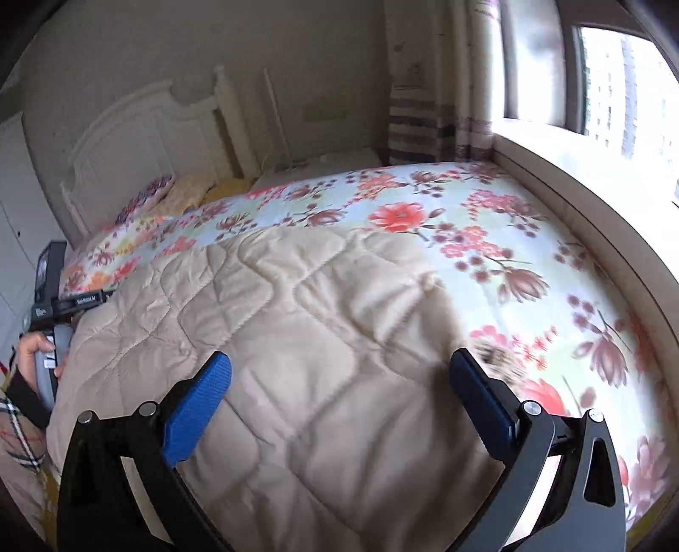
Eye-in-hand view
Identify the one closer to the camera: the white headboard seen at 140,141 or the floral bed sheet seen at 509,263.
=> That would be the floral bed sheet.
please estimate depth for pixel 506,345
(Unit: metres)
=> Somewhere near 0.175 m.
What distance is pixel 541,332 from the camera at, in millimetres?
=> Maybe 172 mm.
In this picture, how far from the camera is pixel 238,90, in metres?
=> Pixel 238,90 sits about 0.841 m away.
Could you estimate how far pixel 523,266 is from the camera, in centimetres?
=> Around 22.7 cm.
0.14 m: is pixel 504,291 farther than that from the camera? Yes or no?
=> yes
